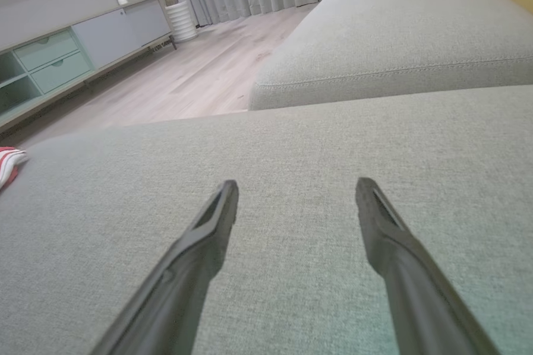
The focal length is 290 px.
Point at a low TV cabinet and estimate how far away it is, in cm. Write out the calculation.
Pixel: (31, 65)
Endpoints: (20, 43), (49, 104)
Size in the image = sqrt((49 - 20)^2 + (104 - 43)^2) = 68 px
True size: about 37.8 cm
Depth = focal length * true size / size in the image = 290 * 37.8 / 68 = 161.2 cm
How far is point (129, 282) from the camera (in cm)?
17.9
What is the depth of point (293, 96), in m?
0.545
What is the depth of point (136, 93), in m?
1.964
